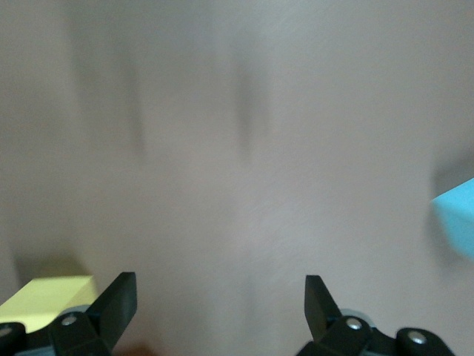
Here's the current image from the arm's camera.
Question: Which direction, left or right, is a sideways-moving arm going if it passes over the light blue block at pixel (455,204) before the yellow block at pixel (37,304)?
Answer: Left

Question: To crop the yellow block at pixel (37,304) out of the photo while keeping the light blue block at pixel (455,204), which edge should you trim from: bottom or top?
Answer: Bottom

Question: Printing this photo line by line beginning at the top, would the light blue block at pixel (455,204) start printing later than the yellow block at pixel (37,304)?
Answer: No

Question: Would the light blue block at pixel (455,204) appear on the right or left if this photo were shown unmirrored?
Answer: Right

